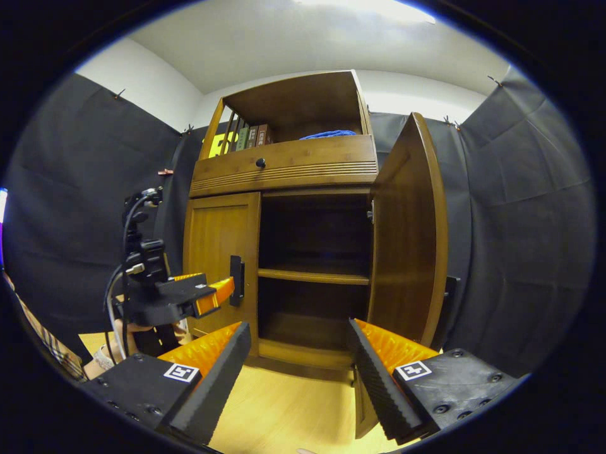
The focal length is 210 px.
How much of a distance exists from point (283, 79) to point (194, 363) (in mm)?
930

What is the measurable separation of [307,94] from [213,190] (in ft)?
2.011

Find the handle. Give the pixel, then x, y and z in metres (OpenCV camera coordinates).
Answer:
[238, 280], at (-0.155, 0.148, 0.456)

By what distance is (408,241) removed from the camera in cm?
20.3

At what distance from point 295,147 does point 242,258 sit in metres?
0.357

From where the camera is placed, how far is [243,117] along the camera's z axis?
2.805 ft

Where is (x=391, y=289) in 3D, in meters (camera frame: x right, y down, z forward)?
(0.125, 0.099, 0.253)

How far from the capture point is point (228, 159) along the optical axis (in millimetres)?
558

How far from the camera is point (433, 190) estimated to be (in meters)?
0.139

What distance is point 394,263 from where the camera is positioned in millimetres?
250

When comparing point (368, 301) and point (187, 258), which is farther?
point (187, 258)

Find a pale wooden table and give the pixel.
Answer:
(276,409)

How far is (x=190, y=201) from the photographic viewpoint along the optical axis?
567 mm

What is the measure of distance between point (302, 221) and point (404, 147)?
575mm

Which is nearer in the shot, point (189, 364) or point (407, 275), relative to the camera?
point (189, 364)

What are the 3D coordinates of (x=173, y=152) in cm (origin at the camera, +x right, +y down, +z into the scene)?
(-93.1, -62.4, 115.2)

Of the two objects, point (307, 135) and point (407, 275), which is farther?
point (307, 135)

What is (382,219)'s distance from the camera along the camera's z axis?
1.054 feet

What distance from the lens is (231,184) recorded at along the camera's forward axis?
1.743 ft
